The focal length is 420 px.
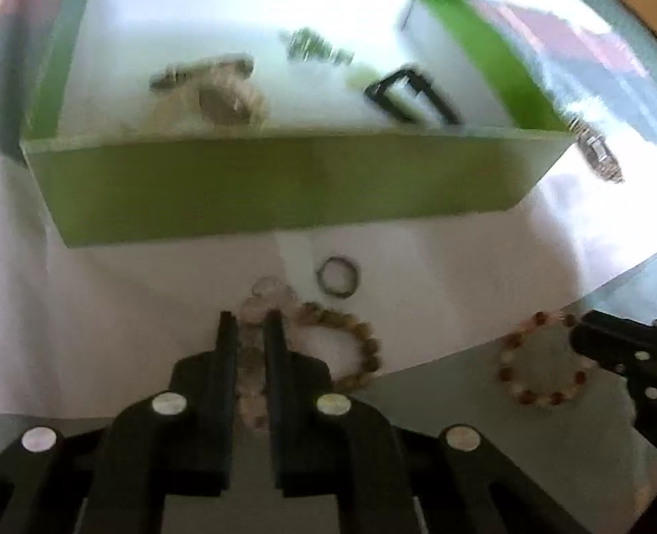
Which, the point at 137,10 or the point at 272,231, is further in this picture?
the point at 137,10

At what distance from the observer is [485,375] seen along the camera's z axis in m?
0.206

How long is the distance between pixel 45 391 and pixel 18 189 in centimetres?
10.4

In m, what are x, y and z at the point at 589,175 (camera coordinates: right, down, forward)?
(0.243, -0.073, 0.325)

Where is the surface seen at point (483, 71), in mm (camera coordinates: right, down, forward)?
(119, -135, 266)

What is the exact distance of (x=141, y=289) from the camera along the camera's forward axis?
0.173 m

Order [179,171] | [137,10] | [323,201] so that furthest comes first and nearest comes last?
[137,10] > [323,201] > [179,171]

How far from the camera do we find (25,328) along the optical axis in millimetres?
143

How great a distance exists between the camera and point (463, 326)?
0.707 feet

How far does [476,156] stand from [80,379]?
206 millimetres

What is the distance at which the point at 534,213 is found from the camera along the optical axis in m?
0.273

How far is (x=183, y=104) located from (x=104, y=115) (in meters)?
0.054

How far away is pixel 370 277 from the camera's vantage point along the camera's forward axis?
0.694ft

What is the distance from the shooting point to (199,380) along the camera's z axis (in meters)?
0.090

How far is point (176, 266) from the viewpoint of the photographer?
0.602 ft

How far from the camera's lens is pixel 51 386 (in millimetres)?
141

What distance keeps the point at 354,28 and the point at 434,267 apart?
22.2cm

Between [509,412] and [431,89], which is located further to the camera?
[431,89]

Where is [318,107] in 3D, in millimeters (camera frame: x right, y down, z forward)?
(-4, -102, 256)

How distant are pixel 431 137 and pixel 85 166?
0.138 metres

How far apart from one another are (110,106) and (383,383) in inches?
8.44

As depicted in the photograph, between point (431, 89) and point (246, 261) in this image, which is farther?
point (431, 89)

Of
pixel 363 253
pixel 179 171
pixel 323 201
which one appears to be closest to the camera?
pixel 179 171
